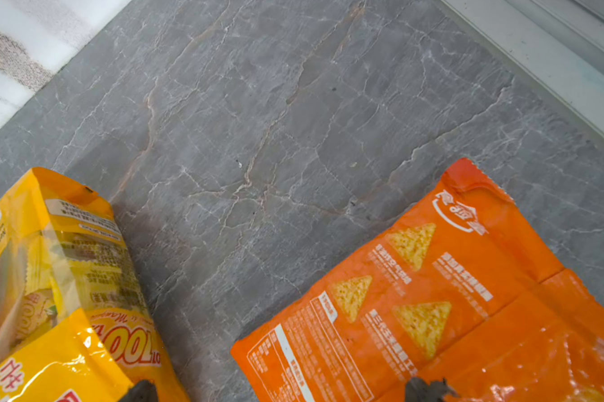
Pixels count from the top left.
Could a small rightward step, from the camera's view, help line the gripper up with the yellow packet at (13, 322)? no
Coming at the orange-yellow packet at (461, 255) from the side opposite the yellow packet at (13, 322): is that the right or left in the camera image? right
Which side edge of the image is the orange-yellow packet at (461, 255) close to, left or right? right
